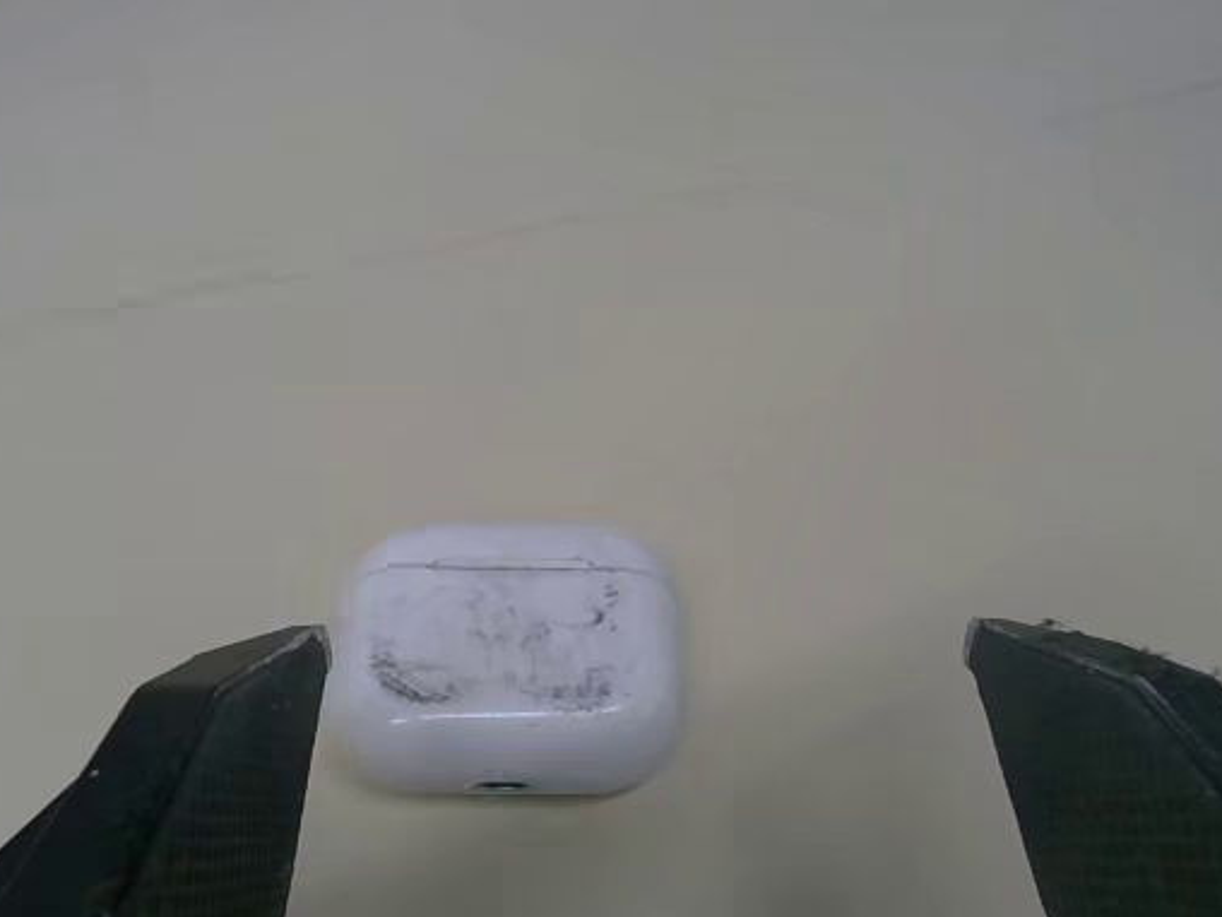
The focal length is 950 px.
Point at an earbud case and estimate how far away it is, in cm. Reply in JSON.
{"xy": [506, 655], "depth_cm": 13.5}
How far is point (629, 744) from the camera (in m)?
0.134
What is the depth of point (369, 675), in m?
0.133
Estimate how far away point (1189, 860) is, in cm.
6.6
